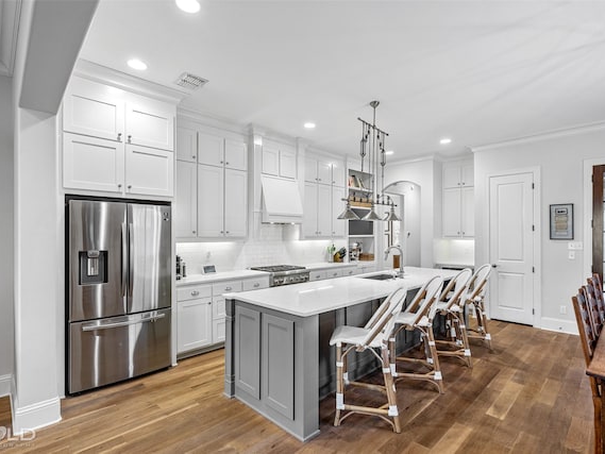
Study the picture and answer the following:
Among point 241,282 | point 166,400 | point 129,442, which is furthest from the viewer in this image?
point 241,282

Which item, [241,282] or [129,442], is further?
[241,282]

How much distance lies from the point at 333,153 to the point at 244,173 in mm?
2107

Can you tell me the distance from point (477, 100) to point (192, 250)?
3833 millimetres

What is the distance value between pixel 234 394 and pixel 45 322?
1556 millimetres

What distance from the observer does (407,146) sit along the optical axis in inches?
223

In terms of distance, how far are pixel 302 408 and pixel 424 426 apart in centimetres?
93

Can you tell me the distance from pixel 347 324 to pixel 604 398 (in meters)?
1.80

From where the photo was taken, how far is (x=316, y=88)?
3404 mm

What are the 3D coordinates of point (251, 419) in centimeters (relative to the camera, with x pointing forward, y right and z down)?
(249, -39, 146)

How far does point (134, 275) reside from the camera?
3154 mm

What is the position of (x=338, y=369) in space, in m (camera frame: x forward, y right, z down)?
(2.41, 0.26, 1.05)

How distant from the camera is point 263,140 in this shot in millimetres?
4817

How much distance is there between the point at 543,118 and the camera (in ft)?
13.8

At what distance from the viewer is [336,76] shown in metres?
3.11

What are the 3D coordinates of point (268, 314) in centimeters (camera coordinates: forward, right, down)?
(250, -26, 66)

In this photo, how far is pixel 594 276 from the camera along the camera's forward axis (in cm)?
299

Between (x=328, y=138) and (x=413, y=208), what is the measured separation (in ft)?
9.28

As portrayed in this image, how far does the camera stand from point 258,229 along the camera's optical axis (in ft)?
15.6

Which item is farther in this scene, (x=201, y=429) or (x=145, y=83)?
(x=145, y=83)

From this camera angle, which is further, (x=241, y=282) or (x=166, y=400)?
(x=241, y=282)

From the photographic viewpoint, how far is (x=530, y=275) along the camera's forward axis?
4.98 meters

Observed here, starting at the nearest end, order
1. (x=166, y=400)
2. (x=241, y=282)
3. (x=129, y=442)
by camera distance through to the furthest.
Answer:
(x=129, y=442), (x=166, y=400), (x=241, y=282)
